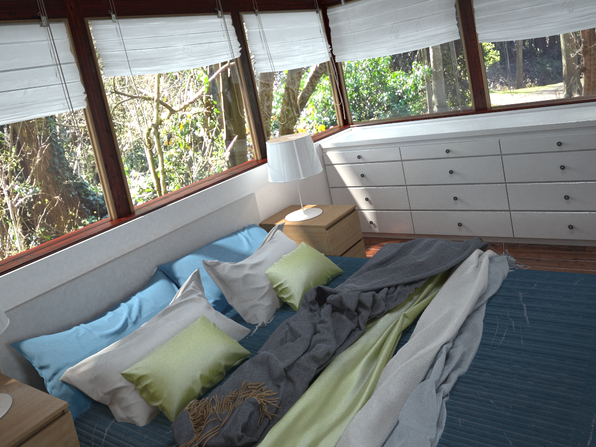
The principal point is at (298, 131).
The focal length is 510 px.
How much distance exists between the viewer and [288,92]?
4486 mm

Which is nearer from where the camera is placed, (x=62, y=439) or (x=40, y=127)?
(x=62, y=439)

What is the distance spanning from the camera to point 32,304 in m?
2.42

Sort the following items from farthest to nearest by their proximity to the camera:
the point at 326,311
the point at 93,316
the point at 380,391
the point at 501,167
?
1. the point at 501,167
2. the point at 93,316
3. the point at 326,311
4. the point at 380,391

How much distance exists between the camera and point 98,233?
2.78 meters

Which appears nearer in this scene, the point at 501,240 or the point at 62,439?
the point at 62,439

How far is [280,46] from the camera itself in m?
4.40

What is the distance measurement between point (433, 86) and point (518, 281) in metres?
2.31

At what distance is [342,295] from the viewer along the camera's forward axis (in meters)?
2.35

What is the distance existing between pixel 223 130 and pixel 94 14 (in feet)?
4.02

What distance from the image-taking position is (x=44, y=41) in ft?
8.97

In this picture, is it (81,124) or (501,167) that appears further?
(501,167)

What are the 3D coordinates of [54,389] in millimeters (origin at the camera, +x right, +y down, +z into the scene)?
(-1059, 1123, 2209)

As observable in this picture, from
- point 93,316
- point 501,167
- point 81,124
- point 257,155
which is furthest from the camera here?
point 257,155

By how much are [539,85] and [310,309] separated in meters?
2.78

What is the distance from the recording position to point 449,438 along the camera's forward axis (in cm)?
166

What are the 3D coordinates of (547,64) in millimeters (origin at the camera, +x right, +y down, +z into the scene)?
(1970, -525, 4012)

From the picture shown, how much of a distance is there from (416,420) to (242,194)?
2.21m

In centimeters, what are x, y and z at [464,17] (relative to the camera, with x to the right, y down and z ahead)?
(140, -96, 429)

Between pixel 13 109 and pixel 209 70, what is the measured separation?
1465 millimetres

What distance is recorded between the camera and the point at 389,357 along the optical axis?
6.84 ft

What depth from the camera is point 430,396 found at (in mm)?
1770

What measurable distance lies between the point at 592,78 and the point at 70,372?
12.8 feet
